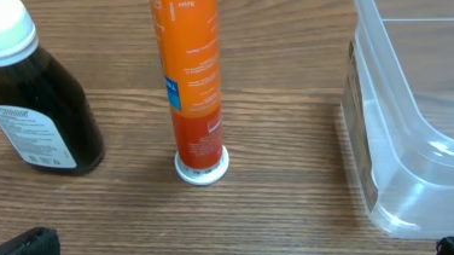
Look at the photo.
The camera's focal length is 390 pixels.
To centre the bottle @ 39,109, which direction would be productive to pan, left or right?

left

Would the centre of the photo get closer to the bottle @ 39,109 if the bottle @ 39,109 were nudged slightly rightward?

yes

